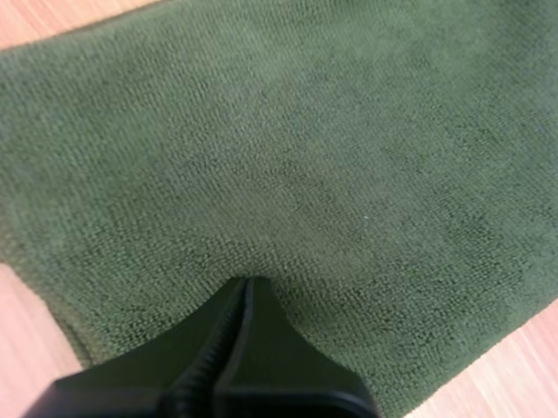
How far back from the lens is the spot at <302, 304>? Tell me briefly. About 124 mm from the camera.
Please determine whether the spot at <487, 33> is closer to the camera than the spot at <173, 98>. Yes or no? No.
What distance is there between the spot at <487, 33> and the spot at <258, 232>? Tell me briefly. Somewhere around 143 mm.
